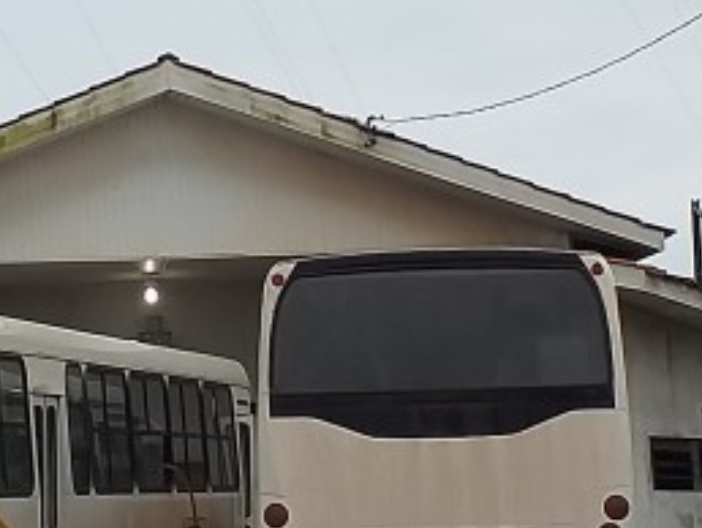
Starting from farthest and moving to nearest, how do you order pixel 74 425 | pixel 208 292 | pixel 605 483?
pixel 208 292 → pixel 74 425 → pixel 605 483

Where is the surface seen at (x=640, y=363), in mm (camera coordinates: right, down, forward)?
(3138, 1077, 27290)

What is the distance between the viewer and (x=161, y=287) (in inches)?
1158

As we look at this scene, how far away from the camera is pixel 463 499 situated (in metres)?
16.2

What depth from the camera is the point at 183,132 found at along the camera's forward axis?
25189mm

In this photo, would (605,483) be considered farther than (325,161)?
No

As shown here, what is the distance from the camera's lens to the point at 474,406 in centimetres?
1639

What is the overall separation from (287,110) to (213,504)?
12.9 feet

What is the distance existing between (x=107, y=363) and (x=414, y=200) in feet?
19.7

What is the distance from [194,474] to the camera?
23.0 metres

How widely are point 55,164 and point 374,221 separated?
329cm

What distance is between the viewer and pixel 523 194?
24726 mm

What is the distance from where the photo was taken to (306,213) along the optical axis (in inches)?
993

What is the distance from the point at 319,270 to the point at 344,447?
1.25 metres

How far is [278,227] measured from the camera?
25.2 metres

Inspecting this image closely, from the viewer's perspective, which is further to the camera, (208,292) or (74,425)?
(208,292)

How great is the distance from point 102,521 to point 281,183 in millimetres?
6217

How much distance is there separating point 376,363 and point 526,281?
3.77 feet

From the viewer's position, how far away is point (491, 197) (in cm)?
2475

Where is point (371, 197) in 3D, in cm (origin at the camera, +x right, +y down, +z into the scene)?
(21, -68, 2537)

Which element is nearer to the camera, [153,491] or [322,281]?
[322,281]

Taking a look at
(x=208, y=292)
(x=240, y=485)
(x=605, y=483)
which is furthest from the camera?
(x=208, y=292)

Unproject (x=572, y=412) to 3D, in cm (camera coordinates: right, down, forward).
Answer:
(144, 97, 1635)
